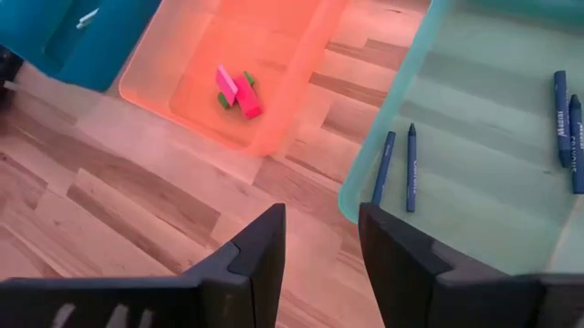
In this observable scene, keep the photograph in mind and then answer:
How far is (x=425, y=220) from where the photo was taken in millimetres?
283

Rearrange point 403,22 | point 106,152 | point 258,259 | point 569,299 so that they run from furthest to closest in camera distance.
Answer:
point 106,152
point 403,22
point 258,259
point 569,299

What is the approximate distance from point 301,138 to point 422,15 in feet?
0.61

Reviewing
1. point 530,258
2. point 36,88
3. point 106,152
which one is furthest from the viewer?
point 36,88

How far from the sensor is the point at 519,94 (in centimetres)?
27.9

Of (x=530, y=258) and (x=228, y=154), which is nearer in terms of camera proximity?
(x=530, y=258)

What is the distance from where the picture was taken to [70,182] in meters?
0.41

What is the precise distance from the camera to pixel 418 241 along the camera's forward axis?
74mm

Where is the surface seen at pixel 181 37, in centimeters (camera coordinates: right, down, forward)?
(-14.8, -16.1, 37.1)

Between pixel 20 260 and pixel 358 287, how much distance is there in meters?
0.46

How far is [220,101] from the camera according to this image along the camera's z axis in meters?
0.36

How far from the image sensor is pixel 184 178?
36.0 cm

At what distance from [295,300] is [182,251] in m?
0.14

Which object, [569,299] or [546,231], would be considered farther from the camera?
[546,231]

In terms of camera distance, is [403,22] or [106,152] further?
[106,152]

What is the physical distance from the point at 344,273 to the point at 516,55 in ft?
0.90

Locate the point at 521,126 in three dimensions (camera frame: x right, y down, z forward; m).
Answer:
(0.210, -0.036, 0.274)

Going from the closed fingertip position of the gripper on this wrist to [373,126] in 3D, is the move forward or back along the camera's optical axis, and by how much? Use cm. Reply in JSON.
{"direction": "forward", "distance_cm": 14.9}

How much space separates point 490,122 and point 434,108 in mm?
52

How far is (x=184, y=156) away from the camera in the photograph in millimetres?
366

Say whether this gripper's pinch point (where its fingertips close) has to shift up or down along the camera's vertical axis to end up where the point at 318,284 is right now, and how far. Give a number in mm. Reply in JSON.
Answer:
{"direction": "down", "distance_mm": 104}

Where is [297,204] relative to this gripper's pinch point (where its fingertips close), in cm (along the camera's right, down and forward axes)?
(-1.1, 2.5, 20.9)

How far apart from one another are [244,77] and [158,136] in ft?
0.46

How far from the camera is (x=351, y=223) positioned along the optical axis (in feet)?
0.99

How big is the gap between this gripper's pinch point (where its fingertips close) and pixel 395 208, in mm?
203

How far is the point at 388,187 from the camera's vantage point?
0.30m

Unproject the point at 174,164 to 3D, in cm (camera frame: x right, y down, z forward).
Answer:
(-15.4, 0.0, 36.8)
